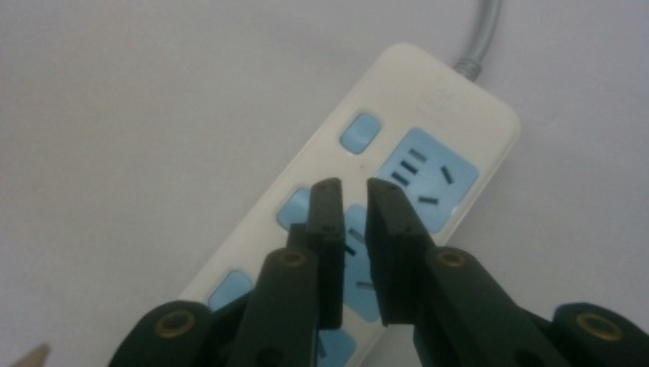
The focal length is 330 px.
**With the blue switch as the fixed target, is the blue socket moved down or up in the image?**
Up

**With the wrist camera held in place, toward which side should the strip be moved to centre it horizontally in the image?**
Left

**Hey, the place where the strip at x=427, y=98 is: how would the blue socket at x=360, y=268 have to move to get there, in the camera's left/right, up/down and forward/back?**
Right by 3.1 centimeters, then up by 7.0 centimeters, then forward by 1.6 centimeters

